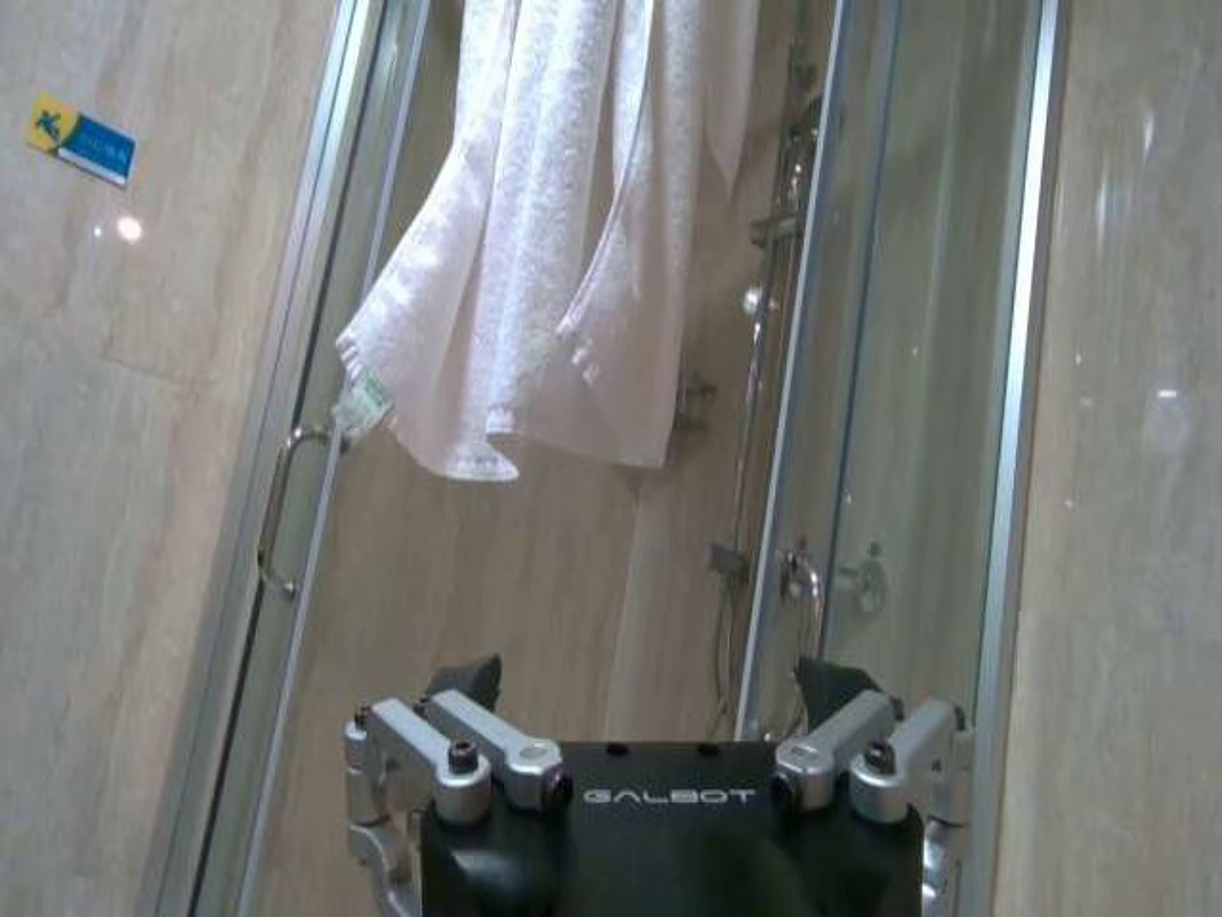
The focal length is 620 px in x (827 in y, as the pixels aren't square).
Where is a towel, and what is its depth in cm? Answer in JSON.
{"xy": [520, 319], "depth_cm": 50.7}
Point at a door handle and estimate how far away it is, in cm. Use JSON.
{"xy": [302, 434], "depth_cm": 74.4}
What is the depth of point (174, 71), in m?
1.02
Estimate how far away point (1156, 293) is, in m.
0.77
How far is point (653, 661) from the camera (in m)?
1.43
